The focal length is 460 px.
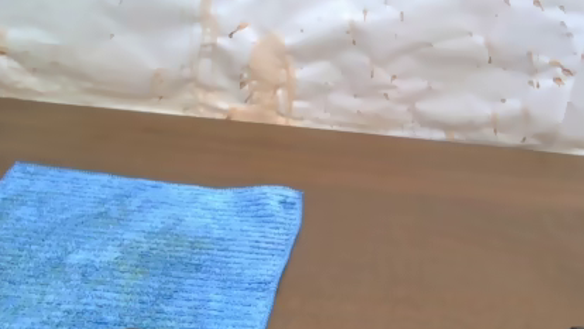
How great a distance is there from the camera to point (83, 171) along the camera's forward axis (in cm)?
49.7

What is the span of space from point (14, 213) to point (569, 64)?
626mm

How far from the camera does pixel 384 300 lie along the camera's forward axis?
0.340 m

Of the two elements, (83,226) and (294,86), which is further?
(294,86)

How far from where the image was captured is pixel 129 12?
0.607 metres

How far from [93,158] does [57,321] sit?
237mm

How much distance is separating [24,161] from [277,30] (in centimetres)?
31.8

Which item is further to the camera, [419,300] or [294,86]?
[294,86]

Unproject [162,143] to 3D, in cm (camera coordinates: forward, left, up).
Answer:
(56.4, 15.0, 2.4)

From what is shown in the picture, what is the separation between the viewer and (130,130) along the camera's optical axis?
1.933 ft

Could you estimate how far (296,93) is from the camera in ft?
2.027

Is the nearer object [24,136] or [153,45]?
[24,136]

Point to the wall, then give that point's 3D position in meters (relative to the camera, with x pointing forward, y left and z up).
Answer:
(395, 31), at (0.566, -0.130, 0.164)

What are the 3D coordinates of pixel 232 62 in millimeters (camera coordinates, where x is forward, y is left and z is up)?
(613, 75, 131)

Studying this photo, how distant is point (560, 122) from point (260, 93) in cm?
40.2

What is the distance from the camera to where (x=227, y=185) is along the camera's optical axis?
18.95 inches

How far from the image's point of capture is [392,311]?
331 mm

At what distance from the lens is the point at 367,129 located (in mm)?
623
